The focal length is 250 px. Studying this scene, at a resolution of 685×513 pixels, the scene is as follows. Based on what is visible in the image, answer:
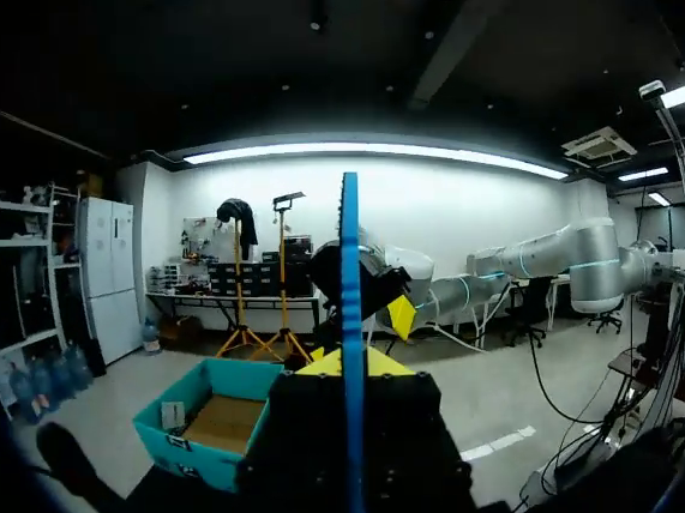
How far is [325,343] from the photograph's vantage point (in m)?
0.282

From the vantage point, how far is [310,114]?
2904mm

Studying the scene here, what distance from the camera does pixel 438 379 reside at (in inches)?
82.26

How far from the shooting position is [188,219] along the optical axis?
3.166 metres

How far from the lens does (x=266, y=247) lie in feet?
10.348

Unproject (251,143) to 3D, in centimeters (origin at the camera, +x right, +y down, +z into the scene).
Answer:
(-114.2, -139.7, 276.2)

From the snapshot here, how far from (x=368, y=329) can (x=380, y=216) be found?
145.3cm

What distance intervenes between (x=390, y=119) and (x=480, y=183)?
63.84 inches

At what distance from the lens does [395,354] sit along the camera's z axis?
2796 millimetres

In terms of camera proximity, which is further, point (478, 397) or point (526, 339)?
point (526, 339)

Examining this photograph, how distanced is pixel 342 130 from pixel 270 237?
166.5cm

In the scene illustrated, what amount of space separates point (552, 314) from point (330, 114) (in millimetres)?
4287

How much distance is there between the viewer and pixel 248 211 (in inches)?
97.78

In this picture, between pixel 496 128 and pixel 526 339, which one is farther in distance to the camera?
pixel 496 128

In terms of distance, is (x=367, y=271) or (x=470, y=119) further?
(x=470, y=119)

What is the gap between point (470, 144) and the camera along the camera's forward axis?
2847 millimetres

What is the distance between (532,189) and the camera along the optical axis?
3245 millimetres

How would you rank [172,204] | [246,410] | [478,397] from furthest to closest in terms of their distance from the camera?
1. [172,204]
2. [478,397]
3. [246,410]

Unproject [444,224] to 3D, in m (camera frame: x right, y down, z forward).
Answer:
(1.389, -0.438, 3.239)

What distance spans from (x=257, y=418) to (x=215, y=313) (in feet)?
9.792

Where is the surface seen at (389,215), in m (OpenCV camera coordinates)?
(0.605, -0.539, 3.212)

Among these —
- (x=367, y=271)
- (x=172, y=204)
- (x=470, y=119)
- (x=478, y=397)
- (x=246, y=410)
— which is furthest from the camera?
(x=172, y=204)

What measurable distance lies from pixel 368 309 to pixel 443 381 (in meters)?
2.229
